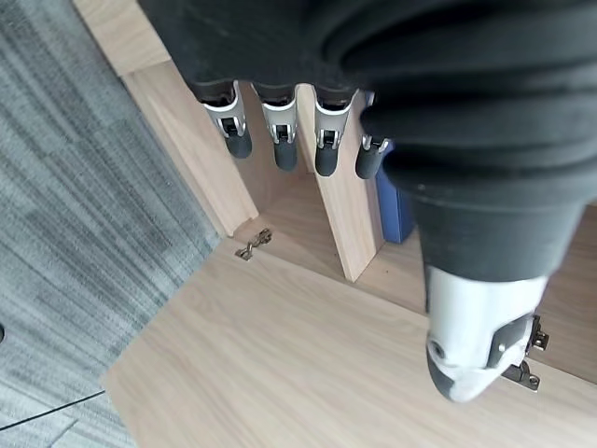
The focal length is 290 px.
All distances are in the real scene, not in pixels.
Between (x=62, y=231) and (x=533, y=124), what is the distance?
725 mm

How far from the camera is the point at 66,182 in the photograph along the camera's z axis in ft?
1.817

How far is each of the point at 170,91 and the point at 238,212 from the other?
0.310m

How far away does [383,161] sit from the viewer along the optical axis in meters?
0.071

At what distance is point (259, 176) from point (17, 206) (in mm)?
483

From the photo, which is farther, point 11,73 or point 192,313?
point 192,313

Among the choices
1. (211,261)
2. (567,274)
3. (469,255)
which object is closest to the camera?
(469,255)

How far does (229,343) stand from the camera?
0.573 meters

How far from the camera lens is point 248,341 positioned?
56.0 cm

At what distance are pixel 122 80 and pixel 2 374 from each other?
608mm

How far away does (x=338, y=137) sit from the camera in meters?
0.160

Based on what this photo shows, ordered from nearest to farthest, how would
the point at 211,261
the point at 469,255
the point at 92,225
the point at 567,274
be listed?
the point at 469,255 → the point at 567,274 → the point at 92,225 → the point at 211,261

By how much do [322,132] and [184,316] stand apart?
62.2cm

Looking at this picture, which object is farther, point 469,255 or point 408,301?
point 408,301

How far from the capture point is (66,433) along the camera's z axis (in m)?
0.659

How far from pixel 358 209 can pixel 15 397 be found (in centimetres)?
76.0

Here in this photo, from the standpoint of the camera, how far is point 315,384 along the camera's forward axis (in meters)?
0.467

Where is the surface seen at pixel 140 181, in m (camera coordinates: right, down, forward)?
(-0.364, -0.131, 0.649)

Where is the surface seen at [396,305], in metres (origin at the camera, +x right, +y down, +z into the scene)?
(0.155, 0.110, 0.498)

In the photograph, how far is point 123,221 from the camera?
0.644 meters

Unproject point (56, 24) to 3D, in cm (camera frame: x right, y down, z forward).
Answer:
(-42.0, -36.4, 48.7)

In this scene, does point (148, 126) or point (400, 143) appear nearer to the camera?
point (400, 143)

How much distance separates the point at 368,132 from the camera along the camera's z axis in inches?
2.73
